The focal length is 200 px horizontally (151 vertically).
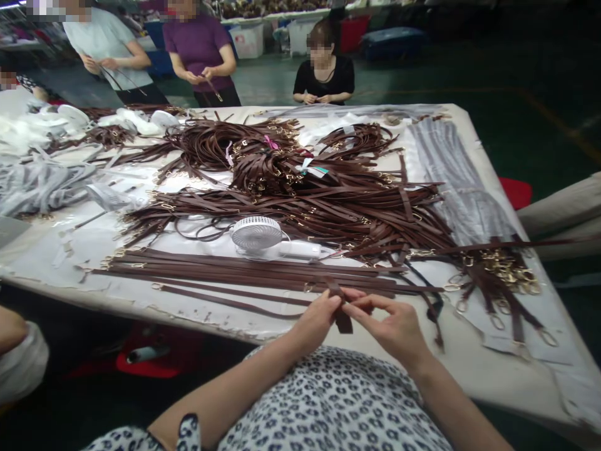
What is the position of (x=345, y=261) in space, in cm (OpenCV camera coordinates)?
(15.6, 17.3, 72.7)

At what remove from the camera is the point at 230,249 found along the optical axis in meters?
0.757

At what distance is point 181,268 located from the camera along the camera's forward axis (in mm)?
722

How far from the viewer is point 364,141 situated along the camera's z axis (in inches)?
44.03

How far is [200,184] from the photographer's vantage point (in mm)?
1028

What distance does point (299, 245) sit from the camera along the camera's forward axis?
29.06 inches

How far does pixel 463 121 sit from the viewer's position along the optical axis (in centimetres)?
137.7

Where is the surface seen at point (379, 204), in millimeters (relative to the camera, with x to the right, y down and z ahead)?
(310, -110, 834)

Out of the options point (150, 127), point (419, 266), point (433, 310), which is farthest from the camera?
point (150, 127)

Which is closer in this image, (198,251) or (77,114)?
(198,251)

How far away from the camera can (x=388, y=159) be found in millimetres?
1107

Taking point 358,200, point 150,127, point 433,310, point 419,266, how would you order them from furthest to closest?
point 150,127 → point 358,200 → point 419,266 → point 433,310

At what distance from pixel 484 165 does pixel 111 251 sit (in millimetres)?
1861

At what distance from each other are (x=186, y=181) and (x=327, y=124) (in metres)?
1.037

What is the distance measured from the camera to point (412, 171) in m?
1.027

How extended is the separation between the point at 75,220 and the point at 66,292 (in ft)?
1.883

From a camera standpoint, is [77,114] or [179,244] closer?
[179,244]

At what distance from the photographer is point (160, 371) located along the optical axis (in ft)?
2.489

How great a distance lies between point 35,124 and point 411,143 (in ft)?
10.131

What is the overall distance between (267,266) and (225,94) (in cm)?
203.8

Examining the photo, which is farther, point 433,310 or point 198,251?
point 198,251

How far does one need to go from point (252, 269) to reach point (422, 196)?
0.798m

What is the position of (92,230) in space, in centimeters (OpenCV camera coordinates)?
(-103.8, 3.6, 88.0)
